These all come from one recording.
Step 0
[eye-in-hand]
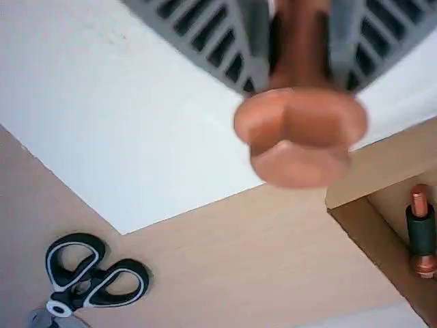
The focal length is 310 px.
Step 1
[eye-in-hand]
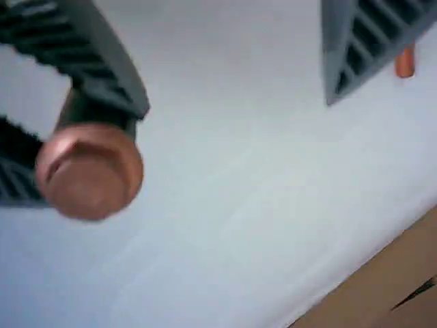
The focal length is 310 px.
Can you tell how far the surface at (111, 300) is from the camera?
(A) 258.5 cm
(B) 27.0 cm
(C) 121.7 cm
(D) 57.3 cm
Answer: B
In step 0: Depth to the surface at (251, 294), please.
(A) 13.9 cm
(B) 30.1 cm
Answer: B
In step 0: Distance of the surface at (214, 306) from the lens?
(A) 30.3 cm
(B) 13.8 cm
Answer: A
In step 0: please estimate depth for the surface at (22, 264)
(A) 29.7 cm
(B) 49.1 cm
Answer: A
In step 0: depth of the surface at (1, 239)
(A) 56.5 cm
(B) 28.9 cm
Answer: B
